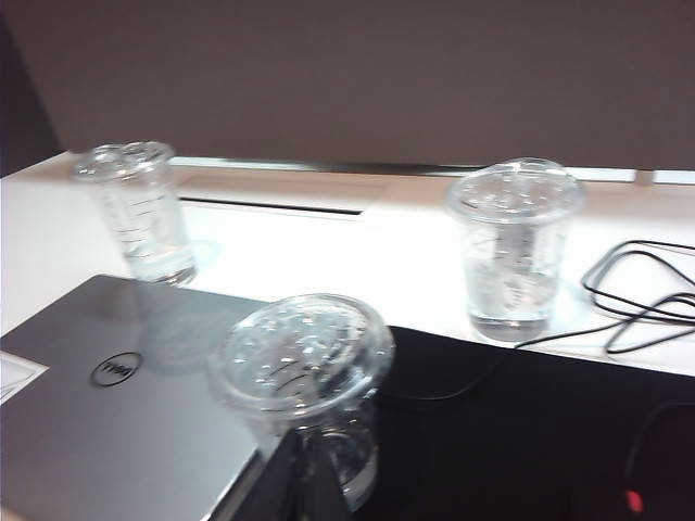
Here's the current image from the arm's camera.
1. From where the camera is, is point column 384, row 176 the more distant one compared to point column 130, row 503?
Yes
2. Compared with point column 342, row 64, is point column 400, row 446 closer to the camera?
Yes
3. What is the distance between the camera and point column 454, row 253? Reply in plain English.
Roughly 52.7 centimeters.
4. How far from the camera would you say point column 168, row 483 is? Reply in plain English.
Looks like 30.5 centimeters.
